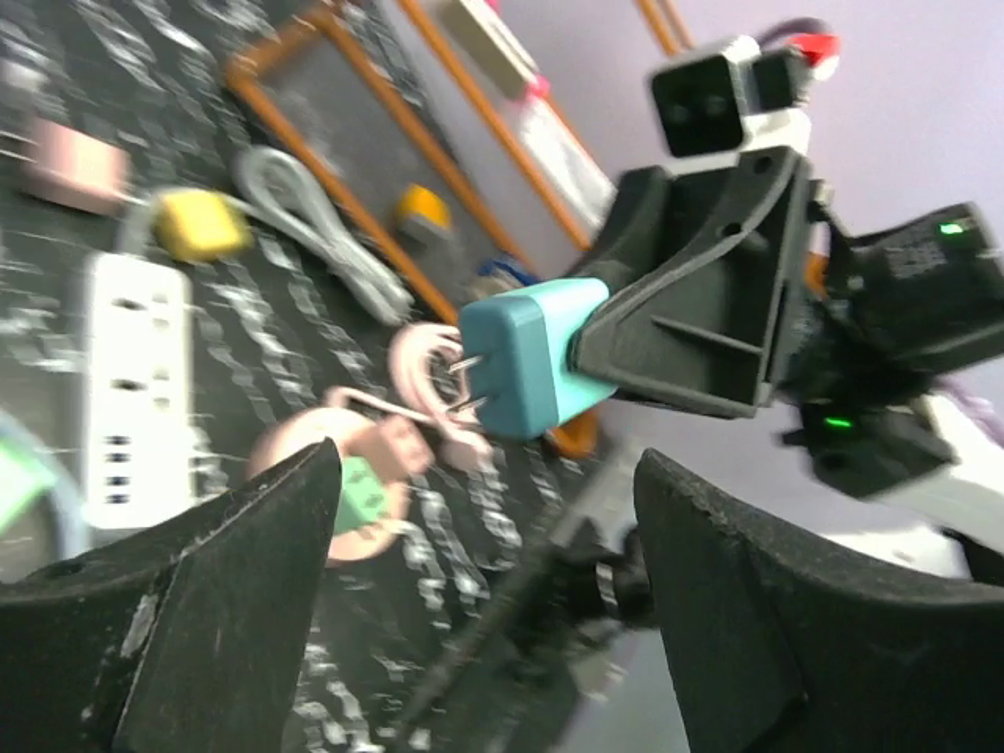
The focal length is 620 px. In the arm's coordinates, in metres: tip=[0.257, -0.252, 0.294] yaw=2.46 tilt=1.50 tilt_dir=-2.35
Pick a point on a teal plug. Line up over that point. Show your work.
Teal plug: pixel (518, 333)
Spot straight below the gripper: (41, 612)
Error right in the image ≈ 0.009 m
Error up in the image ≈ 0.041 m
Image right, in the arm's axes = (cos(yaw), sin(yaw)) = (cos(2.46), sin(2.46)) = (-0.777, 0.630)
Image up, in the arm's axes = (-sin(yaw), cos(yaw)) = (-0.630, -0.777)
Move = error right * image right + error up * image up = 0.009 * (-0.777, 0.630) + 0.041 * (-0.630, -0.777) = (-0.033, -0.026) m
New position = tip + move = (0.257, -0.252) + (-0.033, -0.026) = (0.224, -0.278) m
Length of the move = sqrt((-0.033)^2 + (-0.026)^2) = 0.042 m
Lined up to begin with (within 0.02 m)? 0.042 >= 0.02, so no
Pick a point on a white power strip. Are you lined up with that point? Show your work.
White power strip: pixel (137, 440)
Spot straight below the gripper: (41, 612)
Error right in the image ≈ 0.005 m
Error up in the image ≈ 0.085 m
Image right, in the arm's axes = (cos(yaw), sin(yaw)) = (cos(2.46), sin(2.46)) = (-0.777, 0.630)
Image up, in the arm's axes = (-sin(yaw), cos(yaw)) = (-0.630, -0.777)
Move = error right * image right + error up * image up = 0.005 * (-0.777, 0.630) + 0.085 * (-0.630, -0.777) = (-0.057, -0.063) m
New position = tip + move = (0.257, -0.252) + (-0.057, -0.063) = (0.200, -0.315) m
Length of the move = sqrt((-0.057)^2 + (-0.063)^2) = 0.085 m
Lined up (within 0.02 m)? 0.085 >= 0.02, so no
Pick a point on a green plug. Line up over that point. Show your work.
Green plug: pixel (364, 494)
Spot straight below the gripper: (41, 612)
Error right in the image ≈ 0.124 m
Error up in the image ≈ 0.082 m
Image right, in the arm's axes = (cos(yaw), sin(yaw)) = (cos(2.46), sin(2.46)) = (-0.777, 0.630)
Image up, in the arm's axes = (-sin(yaw), cos(yaw)) = (-0.630, -0.777)
Move = error right * image right + error up * image up = 0.124 * (-0.777, 0.630) + 0.082 * (-0.630, -0.777) = (-0.148, 0.014) m
New position = tip + move = (0.257, -0.252) + (-0.148, 0.014) = (0.109, -0.238) m
Length of the move = sqrt((-0.148)^2 + 0.014^2) = 0.149 m
Lined up to begin with (within 0.02 m)? 0.149 >= 0.02, so no
